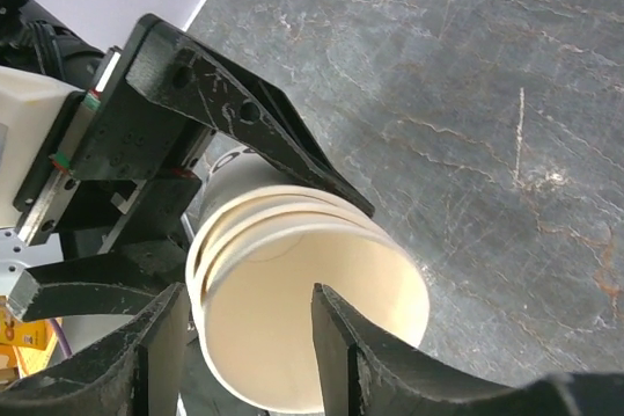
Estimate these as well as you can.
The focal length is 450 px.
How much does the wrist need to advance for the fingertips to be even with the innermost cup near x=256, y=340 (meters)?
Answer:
0.009 meters
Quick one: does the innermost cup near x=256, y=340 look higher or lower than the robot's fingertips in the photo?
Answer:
lower
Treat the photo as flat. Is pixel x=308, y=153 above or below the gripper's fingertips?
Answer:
above
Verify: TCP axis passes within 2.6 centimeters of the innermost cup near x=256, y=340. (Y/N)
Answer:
N
